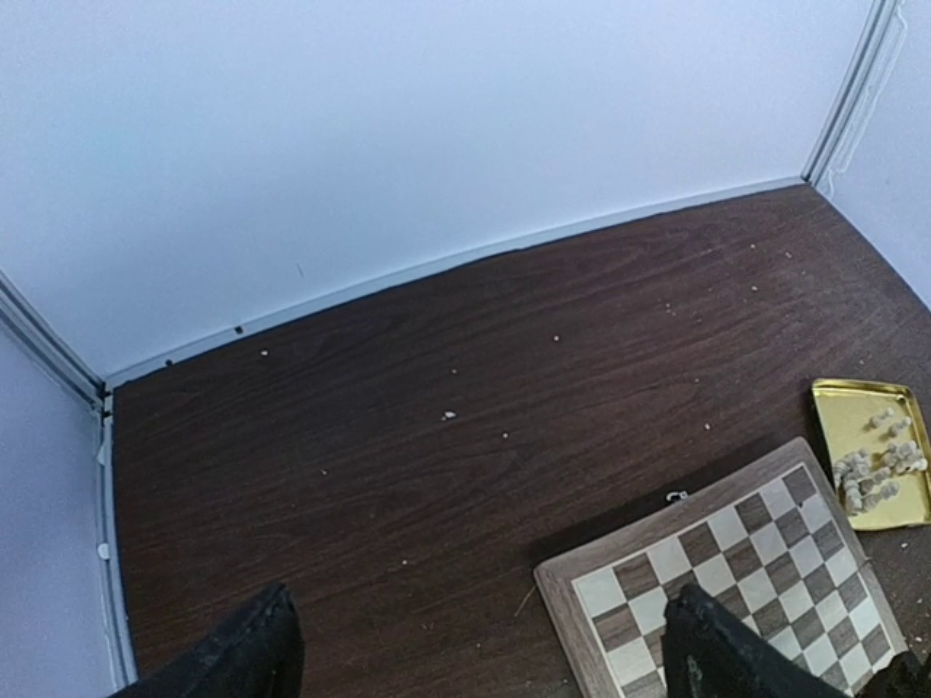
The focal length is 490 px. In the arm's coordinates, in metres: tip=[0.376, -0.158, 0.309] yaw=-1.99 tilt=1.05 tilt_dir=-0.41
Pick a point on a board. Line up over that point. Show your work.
Board: at (726, 567)
Where the gripper would land: (486, 658)
Gap right in the picture: about 0.196 m
Gap up in the picture: about 0.057 m
Picture right, in the arm's axes = (cos(yaw), sin(yaw)) = (cos(-1.99), sin(-1.99)) = (-0.407, -0.913)
Picture up, in the arm's axes = (-sin(yaw), cos(yaw)) = (0.913, -0.407)
Move = gap right * picture right + gap up * picture up = 0.196 * (-0.407, -0.913) + 0.057 * (0.913, -0.407) = (-0.028, -0.202) m
Target = tip + move = (0.376, -0.158) + (-0.028, -0.202) = (0.348, -0.360) m
Length of the move = sqrt((-0.028)^2 + (-0.202)^2) = 0.204 m
Lined up to begin with (within 0.02 m)? 0.204 >= 0.02, so no
